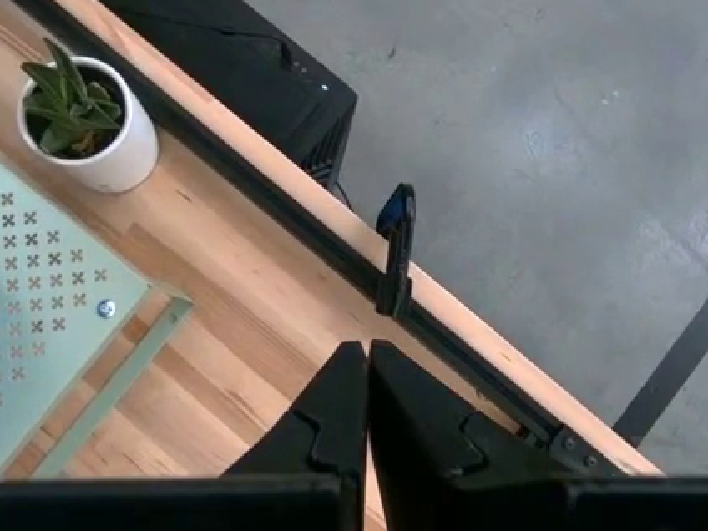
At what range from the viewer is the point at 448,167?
1317 millimetres

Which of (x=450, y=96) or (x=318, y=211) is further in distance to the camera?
(x=450, y=96)

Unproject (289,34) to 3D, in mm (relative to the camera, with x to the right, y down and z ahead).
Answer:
(-158, -559, 1307)

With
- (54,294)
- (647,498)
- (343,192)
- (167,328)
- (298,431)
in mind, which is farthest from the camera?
(343,192)

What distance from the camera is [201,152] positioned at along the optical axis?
1.365 ft

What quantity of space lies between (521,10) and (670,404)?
101.2 cm

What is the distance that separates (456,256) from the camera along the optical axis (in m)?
1.29

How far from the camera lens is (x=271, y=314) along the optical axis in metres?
0.41

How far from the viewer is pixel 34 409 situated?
26.1 centimetres

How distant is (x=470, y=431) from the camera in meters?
0.07

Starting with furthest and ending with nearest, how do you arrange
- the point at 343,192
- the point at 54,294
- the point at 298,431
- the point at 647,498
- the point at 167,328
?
1. the point at 343,192
2. the point at 167,328
3. the point at 54,294
4. the point at 298,431
5. the point at 647,498

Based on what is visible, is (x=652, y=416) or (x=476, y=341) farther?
(x=652, y=416)

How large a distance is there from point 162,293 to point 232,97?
0.46 metres

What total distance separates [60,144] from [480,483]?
363mm

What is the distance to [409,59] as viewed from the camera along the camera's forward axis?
1.34 meters

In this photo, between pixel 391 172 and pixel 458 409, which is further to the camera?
pixel 391 172

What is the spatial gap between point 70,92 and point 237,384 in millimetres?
232

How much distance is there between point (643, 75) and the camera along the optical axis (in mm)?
1388

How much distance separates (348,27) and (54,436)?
47.20 inches

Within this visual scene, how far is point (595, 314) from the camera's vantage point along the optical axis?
1306 mm

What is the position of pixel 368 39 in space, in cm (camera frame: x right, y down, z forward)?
(3.2, -55.2, 133.2)

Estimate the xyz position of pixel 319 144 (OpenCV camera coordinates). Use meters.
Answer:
(-0.052, -0.179, 0.804)

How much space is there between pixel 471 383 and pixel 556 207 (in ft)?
3.37
